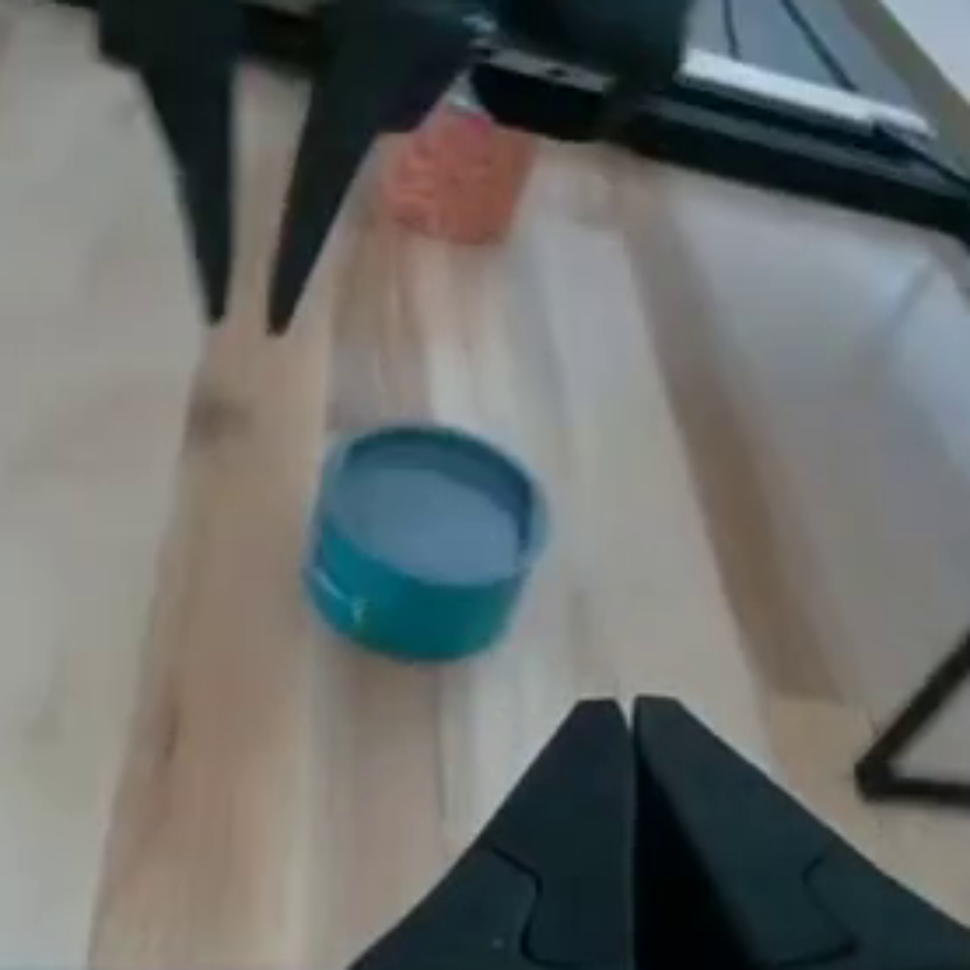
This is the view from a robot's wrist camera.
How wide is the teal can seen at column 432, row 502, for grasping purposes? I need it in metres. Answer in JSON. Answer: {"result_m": 0.060}
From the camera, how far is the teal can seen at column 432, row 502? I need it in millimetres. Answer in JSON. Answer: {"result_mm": 326}
